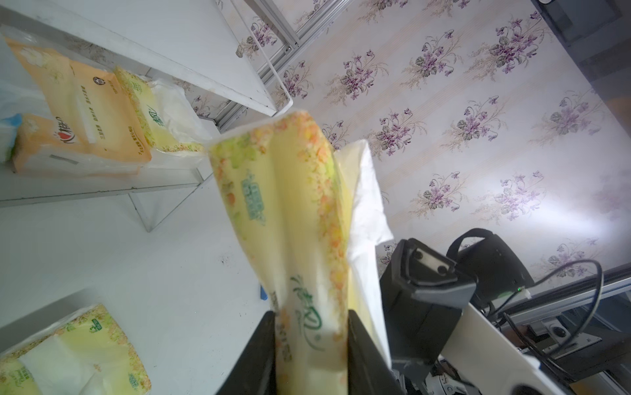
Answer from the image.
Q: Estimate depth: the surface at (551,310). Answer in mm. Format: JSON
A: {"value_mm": 610}
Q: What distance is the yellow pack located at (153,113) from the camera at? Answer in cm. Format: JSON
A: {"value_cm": 30.9}
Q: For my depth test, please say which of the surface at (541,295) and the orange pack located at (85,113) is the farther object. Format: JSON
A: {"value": "surface at (541,295)"}
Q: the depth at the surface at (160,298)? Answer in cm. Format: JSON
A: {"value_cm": 38.3}
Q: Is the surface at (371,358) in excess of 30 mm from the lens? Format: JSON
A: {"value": true}
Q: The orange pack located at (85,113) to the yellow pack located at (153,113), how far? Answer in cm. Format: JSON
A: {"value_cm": 8.3}
